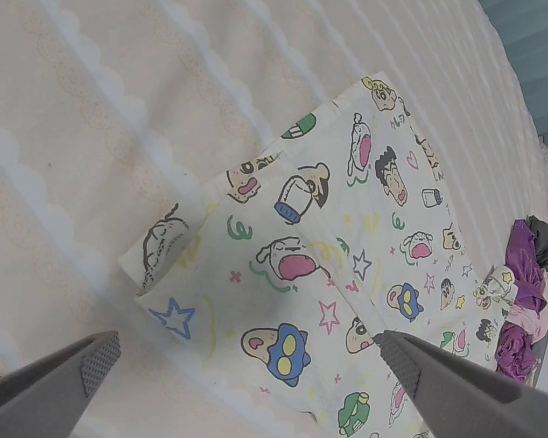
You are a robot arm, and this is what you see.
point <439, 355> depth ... 3 inches.
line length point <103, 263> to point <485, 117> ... 28 inches.
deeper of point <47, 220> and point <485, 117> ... Point <485, 117>.
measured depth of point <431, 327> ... 12 inches.
